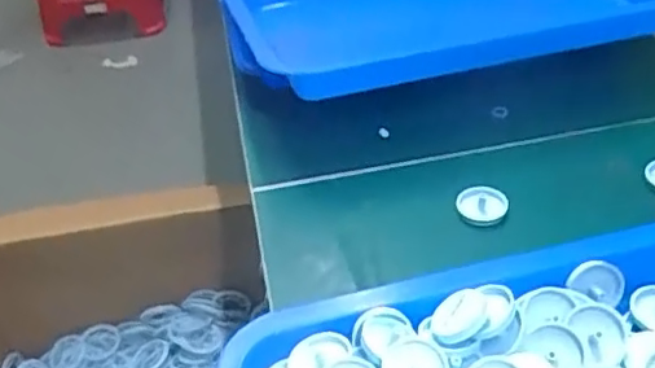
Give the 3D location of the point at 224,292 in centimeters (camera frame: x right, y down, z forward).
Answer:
(-14.8, 15.5, 108.2)

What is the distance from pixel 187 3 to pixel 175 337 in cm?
154.5

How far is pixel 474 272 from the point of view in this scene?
38.7cm

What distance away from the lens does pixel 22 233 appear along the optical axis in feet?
3.228

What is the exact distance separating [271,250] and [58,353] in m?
0.720

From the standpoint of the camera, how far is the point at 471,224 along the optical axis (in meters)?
0.464

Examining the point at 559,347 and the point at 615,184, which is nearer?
the point at 559,347

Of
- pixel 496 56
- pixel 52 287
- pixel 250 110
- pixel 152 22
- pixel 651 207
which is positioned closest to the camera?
pixel 651 207

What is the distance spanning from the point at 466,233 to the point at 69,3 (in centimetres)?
227.1

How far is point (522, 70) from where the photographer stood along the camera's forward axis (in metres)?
0.692

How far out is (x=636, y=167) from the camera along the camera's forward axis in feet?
1.578

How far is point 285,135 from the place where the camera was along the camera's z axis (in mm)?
561

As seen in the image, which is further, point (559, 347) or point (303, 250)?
point (303, 250)

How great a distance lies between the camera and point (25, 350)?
106.1cm

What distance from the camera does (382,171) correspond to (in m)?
0.508

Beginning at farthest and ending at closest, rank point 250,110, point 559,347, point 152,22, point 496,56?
point 152,22 > point 250,110 > point 496,56 > point 559,347

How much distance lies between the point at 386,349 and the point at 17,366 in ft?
2.817

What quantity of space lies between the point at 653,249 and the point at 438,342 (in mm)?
133

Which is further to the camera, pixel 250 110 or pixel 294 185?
pixel 250 110

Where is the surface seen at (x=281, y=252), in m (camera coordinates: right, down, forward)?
(-0.029, 0.043, 0.471)

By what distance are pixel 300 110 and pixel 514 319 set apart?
0.262 metres

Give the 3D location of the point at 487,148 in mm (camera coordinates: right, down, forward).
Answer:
(111, -25, 519)

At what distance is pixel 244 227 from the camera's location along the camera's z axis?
1158 millimetres
